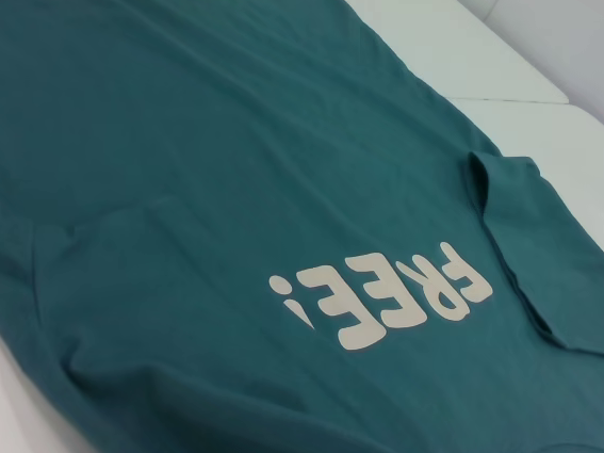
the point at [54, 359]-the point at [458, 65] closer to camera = the point at [54, 359]
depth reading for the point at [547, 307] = 44.2 centimeters
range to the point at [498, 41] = 92.0 centimeters
